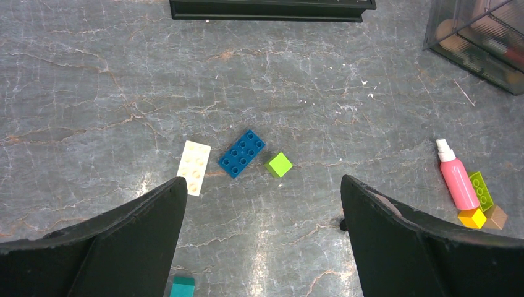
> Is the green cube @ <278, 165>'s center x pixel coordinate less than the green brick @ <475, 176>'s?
yes
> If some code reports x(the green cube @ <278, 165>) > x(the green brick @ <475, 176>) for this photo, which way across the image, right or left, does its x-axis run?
left
